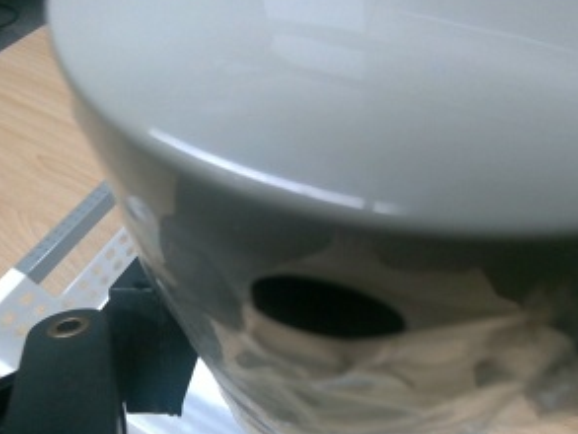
camera to point x=36, y=217 longer than camera to point x=24, y=131? (yes/no)
No

Range to point x=6, y=210? A rough figure will do. Tell me briefly.
Approximately 0.37 m.

Relative to the camera, is point x=4, y=2 nearer than point x=81, y=336? (yes/no)
No

What's the z-distance of point x=32, y=308 from the camera? A rough figure will do. Tell me briefly.
0.26 m or so.

Would you say point x=190, y=419 sits under 0.2 m away from the camera? (yes/no)
No

In three-dimensional space, how far apart are point x=6, y=210 and point x=4, y=2? A rough figure will do. Tell me briefly.
Looks like 1.66 m.

